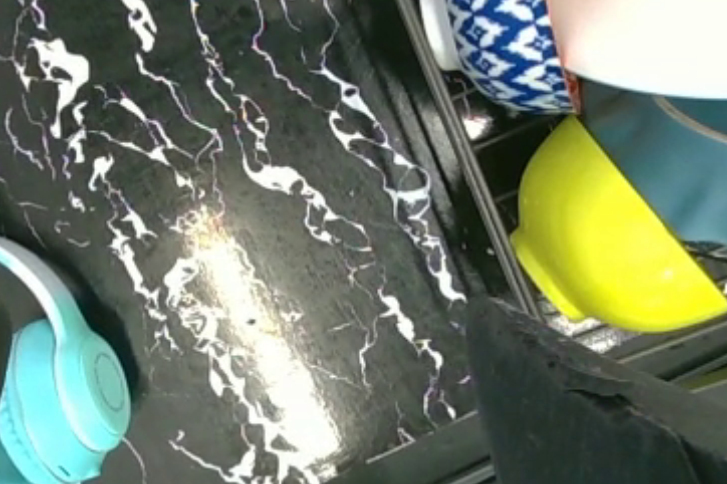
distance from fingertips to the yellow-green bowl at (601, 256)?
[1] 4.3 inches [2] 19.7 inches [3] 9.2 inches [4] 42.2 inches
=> 3
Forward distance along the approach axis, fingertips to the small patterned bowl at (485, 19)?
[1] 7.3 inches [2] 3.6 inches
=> 1
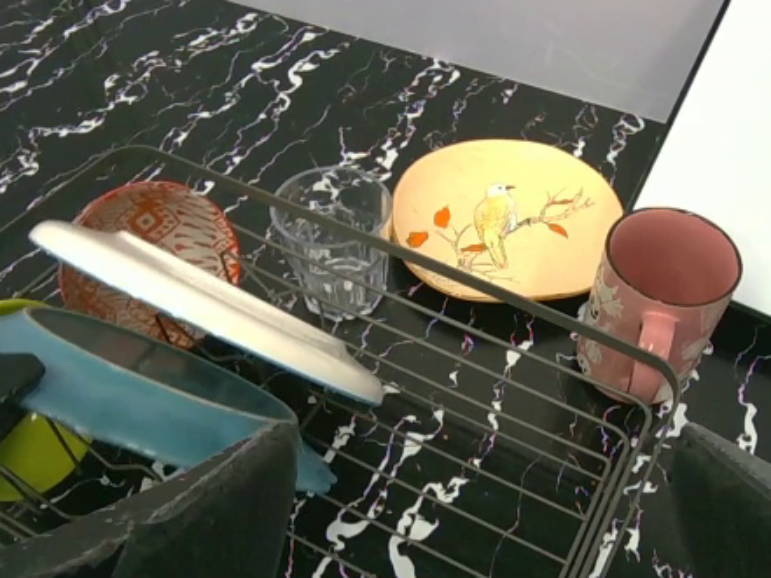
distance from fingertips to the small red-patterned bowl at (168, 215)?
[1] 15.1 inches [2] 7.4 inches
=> 1
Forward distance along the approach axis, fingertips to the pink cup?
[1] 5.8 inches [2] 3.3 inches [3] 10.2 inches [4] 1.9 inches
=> 3
